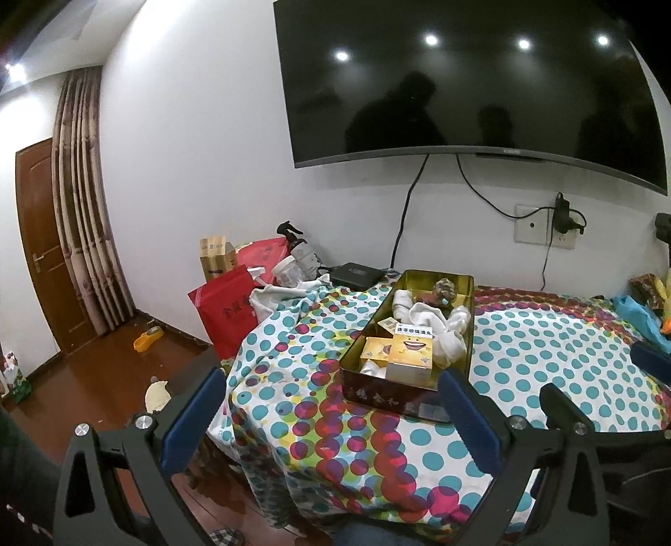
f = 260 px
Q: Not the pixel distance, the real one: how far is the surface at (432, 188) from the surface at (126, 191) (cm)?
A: 186.0 centimeters
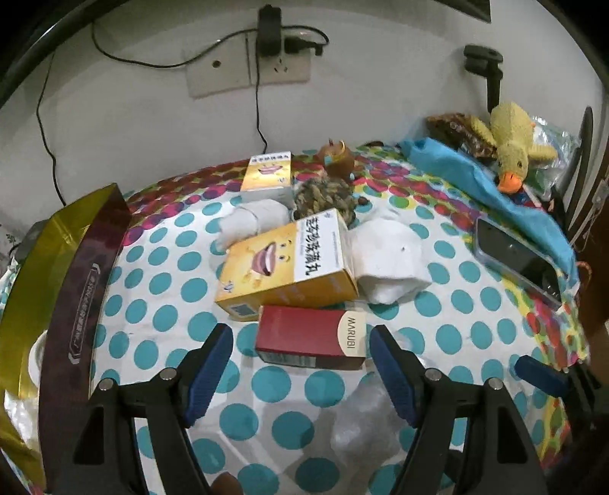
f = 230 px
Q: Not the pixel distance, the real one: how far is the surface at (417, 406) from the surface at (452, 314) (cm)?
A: 12.5 centimeters
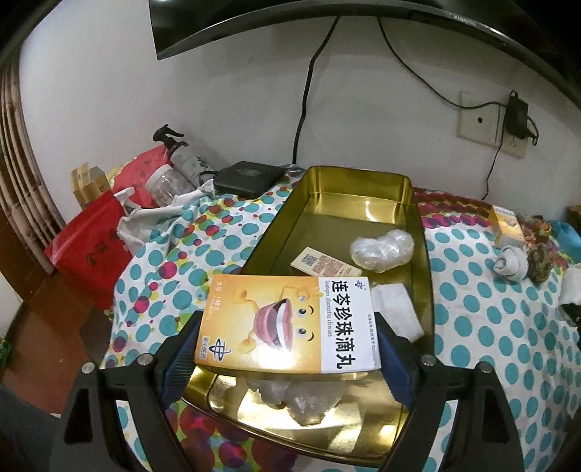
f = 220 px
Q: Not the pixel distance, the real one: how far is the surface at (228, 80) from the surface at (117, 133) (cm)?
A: 44.9 centimeters
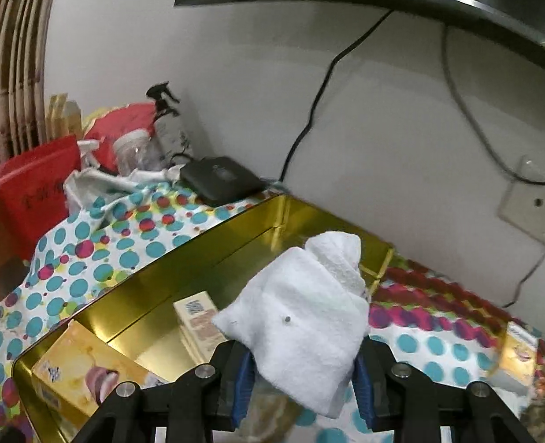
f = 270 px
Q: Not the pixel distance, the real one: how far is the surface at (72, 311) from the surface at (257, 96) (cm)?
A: 38.4 centimeters
